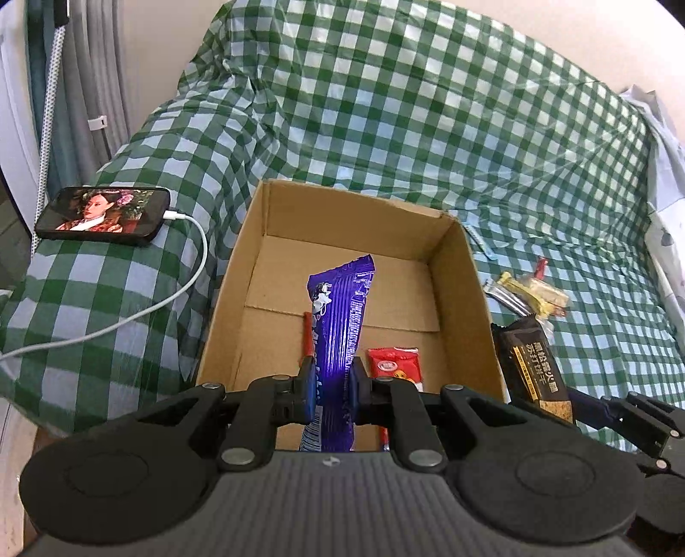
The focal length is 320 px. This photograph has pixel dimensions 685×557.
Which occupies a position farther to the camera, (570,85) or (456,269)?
(570,85)

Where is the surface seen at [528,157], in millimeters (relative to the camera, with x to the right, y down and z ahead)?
(455, -301, 600)

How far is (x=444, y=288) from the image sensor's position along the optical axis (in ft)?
1.38

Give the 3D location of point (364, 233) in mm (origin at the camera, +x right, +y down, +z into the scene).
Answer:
(44, -75, 448)

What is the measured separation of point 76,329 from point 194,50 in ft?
2.60

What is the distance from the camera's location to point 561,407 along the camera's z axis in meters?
0.14

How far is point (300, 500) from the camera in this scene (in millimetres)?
47

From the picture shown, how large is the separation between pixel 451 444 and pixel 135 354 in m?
0.25

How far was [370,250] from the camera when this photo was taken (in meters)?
0.47

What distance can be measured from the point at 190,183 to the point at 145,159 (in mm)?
74

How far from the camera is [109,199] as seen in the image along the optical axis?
0.27 m

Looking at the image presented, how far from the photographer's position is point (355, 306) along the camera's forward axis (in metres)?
0.15

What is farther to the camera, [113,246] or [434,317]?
[434,317]

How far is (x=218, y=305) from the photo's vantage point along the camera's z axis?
0.27 meters

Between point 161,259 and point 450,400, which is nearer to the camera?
point 450,400

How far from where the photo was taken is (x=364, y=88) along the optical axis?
544 mm

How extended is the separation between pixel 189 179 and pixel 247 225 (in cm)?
10.4

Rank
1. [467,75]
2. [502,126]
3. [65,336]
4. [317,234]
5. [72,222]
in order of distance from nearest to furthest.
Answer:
[65,336]
[72,222]
[317,234]
[467,75]
[502,126]

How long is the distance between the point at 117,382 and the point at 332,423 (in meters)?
0.19

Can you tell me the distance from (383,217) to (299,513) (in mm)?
410

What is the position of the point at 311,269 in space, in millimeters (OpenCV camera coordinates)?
(-30, -23, 437)

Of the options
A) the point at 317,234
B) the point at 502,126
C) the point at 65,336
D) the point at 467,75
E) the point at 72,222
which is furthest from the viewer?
the point at 502,126

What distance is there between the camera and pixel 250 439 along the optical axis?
0.06m
